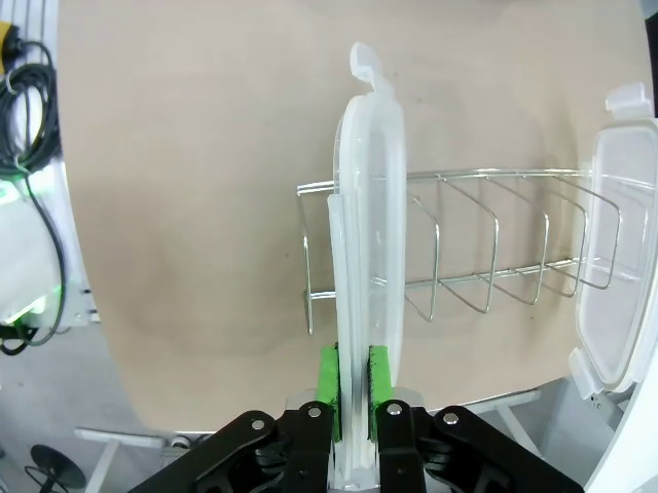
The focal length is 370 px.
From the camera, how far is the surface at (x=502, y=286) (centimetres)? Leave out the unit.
31.8

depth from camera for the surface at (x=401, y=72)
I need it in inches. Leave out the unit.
10.0

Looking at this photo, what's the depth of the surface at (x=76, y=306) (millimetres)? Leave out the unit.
417

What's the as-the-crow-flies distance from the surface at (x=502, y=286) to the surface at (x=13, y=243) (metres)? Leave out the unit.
0.539

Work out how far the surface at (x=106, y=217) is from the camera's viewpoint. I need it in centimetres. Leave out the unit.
26.8

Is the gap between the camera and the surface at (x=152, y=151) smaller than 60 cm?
Yes

